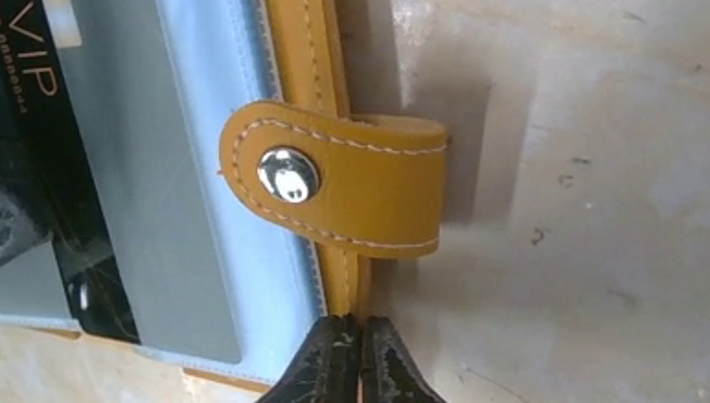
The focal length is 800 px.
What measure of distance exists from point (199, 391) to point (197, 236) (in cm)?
5.8

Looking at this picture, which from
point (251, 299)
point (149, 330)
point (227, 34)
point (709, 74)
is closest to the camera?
point (709, 74)

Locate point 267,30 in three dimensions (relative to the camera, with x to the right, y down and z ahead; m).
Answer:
(-0.015, -0.029, 0.137)

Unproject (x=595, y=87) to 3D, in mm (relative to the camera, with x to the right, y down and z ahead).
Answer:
(36, -17, 120)

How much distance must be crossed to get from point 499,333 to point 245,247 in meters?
0.051

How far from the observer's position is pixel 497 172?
0.440 ft

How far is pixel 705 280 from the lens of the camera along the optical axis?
0.121 metres

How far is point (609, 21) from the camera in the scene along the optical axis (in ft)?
0.380

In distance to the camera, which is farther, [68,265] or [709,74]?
[68,265]

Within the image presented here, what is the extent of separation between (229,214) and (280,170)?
2.4 centimetres

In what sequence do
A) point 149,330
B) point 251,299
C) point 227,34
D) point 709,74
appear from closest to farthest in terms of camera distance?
point 709,74
point 227,34
point 251,299
point 149,330

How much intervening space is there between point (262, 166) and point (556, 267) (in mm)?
53

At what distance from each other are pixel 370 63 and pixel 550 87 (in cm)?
3.3

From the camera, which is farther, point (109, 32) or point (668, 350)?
point (109, 32)

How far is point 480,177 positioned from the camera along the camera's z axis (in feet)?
0.447

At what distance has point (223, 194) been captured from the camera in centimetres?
15.2

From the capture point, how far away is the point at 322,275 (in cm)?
15.1

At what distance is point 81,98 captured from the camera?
16.6 centimetres

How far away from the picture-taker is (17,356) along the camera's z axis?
24.6cm

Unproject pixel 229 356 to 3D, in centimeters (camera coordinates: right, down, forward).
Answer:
(-2.7, 3.3, 17.0)

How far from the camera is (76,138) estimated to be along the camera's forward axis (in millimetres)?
171

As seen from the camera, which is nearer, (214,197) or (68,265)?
(214,197)

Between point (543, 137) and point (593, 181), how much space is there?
0.035 feet
